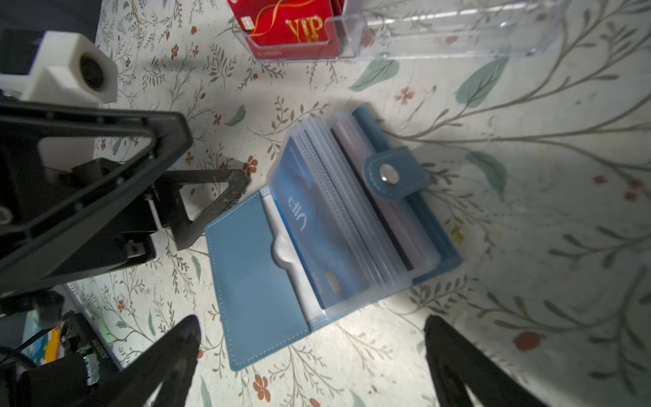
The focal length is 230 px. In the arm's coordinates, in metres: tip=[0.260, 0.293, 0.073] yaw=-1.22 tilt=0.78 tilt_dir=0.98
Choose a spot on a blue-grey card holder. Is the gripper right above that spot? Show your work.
Blue-grey card holder: pixel (261, 314)
Where the gripper would land: (343, 305)
Error right in the image ≈ -0.062 m
Error up in the image ≈ -0.015 m
Image right, in the arm's axes = (cos(yaw), sin(yaw)) = (cos(-1.22), sin(-1.22)) = (0.344, -0.939)
Image up, in the arm's axes = (-sin(yaw), cos(yaw)) = (0.939, 0.344)
Move = error right × image right + error up × image up = -0.062 × (0.344, -0.939) + (-0.015) × (0.939, 0.344) = (-0.035, 0.053) m
New position = tip + move = (0.260, 0.293) + (-0.035, 0.053) = (0.225, 0.346) m
Distance to move = √((-0.035)² + 0.053²) = 0.064 m
Lined up (within 0.02 m)? 0.064 ≥ 0.02, so no
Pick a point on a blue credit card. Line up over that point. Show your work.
Blue credit card: pixel (331, 266)
Where the gripper would land: (343, 305)
Error right in the image ≈ -0.006 m
Error up in the image ≈ 0.019 m
Image right, in the arm's axes = (cos(yaw), sin(yaw)) = (cos(-1.22), sin(-1.22)) = (0.344, -0.939)
Image up, in the arm's axes = (-sin(yaw), cos(yaw)) = (0.939, 0.344)
Move = error right × image right + error up × image up = -0.006 × (0.344, -0.939) + 0.019 × (0.939, 0.344) = (0.016, 0.012) m
New position = tip + move = (0.260, 0.293) + (0.016, 0.012) = (0.276, 0.305) m
Distance to move = √(0.016² + 0.012²) = 0.02000 m
Lined up before the move (within 0.02 m)? 0.02000 ≥ 0.02, so no
